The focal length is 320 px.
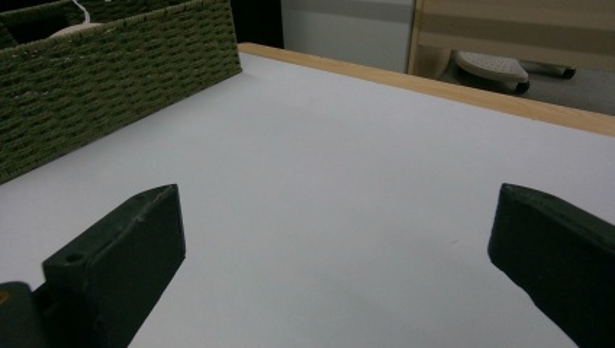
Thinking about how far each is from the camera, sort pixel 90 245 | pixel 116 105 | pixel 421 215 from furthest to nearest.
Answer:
pixel 116 105 > pixel 421 215 > pixel 90 245

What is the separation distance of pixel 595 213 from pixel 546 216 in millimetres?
242

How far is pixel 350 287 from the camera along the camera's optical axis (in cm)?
21.2

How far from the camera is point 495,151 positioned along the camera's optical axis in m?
0.315

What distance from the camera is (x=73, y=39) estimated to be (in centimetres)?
34.0

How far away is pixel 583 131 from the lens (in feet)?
1.079

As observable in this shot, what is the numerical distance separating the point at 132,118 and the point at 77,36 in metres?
0.108

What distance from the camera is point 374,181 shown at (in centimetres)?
29.3

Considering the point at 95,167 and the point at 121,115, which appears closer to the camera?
the point at 95,167

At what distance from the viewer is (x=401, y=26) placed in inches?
54.72

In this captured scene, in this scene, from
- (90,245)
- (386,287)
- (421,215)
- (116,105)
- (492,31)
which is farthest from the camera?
(492,31)

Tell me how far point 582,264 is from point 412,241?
0.580 feet

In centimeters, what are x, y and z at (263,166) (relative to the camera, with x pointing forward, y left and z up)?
(32.6, 4.5, 0.8)

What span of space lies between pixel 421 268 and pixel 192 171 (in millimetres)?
237

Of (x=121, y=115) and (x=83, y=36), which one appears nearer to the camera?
(x=83, y=36)

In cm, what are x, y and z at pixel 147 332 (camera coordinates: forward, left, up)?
(19.8, 10.1, -10.1)

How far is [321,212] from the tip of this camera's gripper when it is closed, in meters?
0.158

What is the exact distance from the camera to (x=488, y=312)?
7.56 inches

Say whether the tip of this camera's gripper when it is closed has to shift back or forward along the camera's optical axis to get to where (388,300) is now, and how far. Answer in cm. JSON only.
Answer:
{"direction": "forward", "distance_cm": 9.0}

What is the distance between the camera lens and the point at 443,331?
185 millimetres

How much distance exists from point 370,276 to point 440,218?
8.1cm

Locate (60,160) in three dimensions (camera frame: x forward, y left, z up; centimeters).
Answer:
(36.3, 28.7, 1.6)

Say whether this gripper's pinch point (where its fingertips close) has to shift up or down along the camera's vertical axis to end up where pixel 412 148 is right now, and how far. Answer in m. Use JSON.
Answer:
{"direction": "up", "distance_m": 0.033}

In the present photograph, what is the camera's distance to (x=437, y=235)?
0.787 feet

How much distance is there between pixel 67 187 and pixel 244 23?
1168 millimetres

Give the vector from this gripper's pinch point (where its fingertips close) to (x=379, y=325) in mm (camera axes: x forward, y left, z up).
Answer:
(79, -35, -86)

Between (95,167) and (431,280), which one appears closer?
(431,280)
